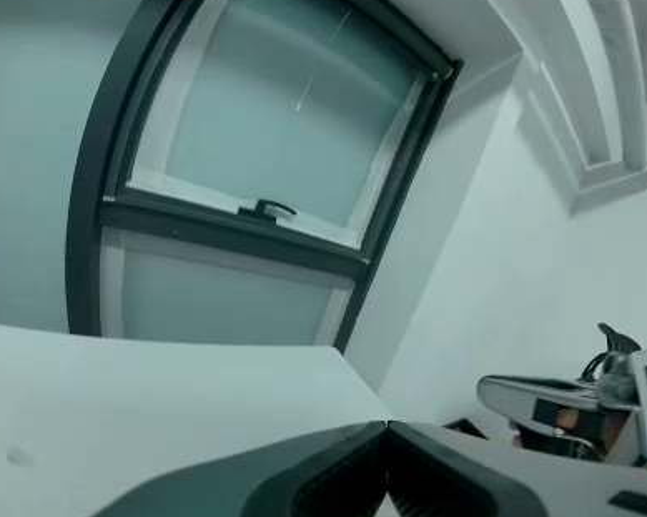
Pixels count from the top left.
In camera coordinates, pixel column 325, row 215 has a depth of 87.8 centimeters.
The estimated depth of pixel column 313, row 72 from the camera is 70.9 centimeters.
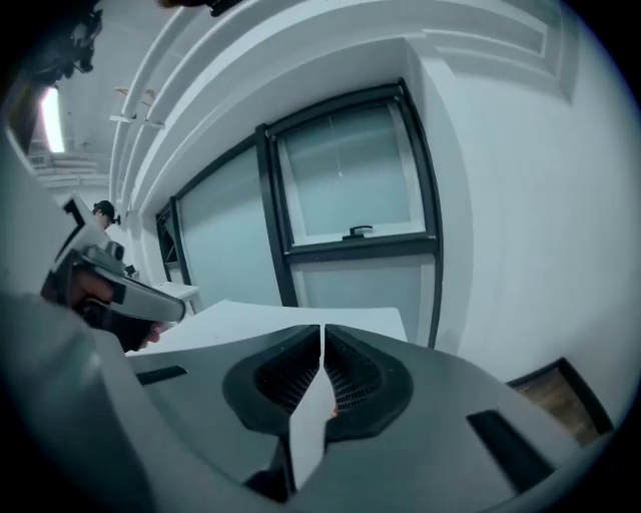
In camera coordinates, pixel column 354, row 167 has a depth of 74.0 centimeters.
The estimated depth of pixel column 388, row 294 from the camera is 81.2 centimeters.
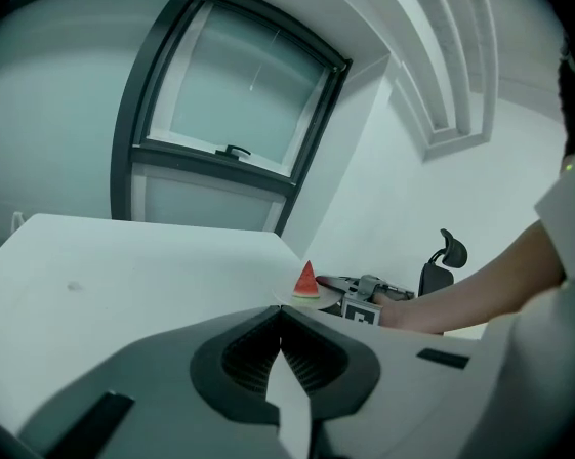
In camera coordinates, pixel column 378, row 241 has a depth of 95.3 centimeters.
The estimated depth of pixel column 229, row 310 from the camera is 23.9 centimeters.
